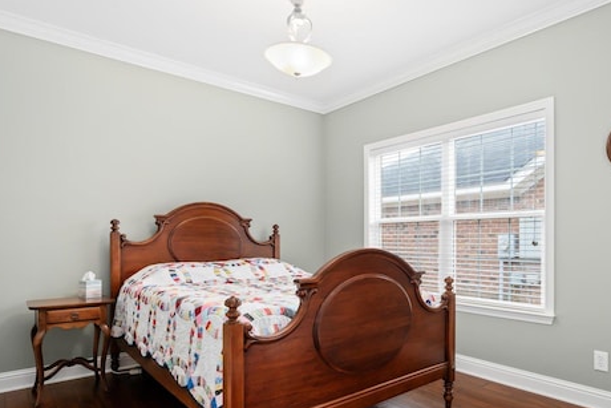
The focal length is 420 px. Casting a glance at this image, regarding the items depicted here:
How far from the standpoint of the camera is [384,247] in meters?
4.09

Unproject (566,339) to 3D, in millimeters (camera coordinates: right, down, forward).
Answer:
(1755, 909, 2588)

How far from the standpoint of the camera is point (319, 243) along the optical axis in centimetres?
476

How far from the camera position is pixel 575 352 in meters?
2.54

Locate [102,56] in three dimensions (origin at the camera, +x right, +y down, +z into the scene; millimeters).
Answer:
(-1598, -1168, 3562)

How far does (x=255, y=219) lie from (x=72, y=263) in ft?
5.37

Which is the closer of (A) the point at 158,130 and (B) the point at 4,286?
(B) the point at 4,286

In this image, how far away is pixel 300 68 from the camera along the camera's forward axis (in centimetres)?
251

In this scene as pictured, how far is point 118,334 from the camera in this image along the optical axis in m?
3.17

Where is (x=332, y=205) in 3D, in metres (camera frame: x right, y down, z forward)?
(0.33, 0.02, 4.75)

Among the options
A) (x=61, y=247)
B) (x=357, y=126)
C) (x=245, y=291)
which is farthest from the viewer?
(x=357, y=126)

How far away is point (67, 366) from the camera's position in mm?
3037

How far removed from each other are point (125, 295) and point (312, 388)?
72.9 inches

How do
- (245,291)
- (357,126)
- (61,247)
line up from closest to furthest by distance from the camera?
1. (245,291)
2. (61,247)
3. (357,126)

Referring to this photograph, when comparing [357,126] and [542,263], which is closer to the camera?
[542,263]

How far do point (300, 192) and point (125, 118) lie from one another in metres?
1.86

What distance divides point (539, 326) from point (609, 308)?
47cm

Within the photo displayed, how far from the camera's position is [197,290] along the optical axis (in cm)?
277

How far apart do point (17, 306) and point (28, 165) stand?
101 cm

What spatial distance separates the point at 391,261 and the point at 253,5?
6.34 ft

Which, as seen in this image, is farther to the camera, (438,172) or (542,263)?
(438,172)

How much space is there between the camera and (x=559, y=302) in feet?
8.67

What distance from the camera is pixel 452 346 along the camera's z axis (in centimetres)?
258
